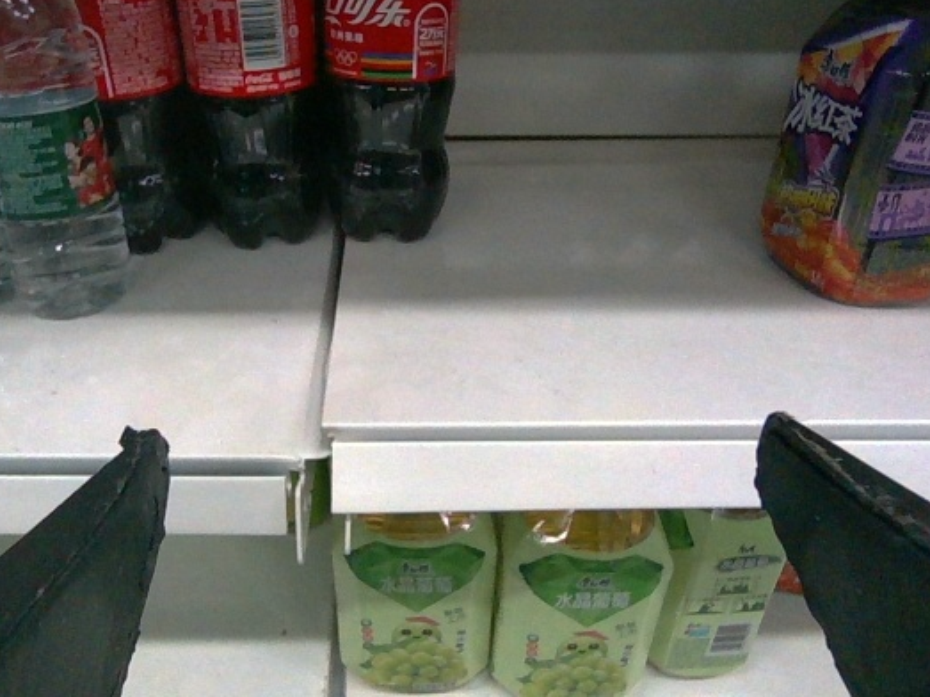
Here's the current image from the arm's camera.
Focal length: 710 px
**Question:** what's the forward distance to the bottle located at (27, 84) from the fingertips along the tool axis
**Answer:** approx. 24.7 cm

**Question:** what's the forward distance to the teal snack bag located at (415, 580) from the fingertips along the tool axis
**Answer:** approx. 16.0 cm

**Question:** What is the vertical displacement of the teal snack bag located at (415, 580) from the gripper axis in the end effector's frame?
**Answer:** 24.0 cm down

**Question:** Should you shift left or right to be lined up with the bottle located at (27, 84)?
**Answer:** left

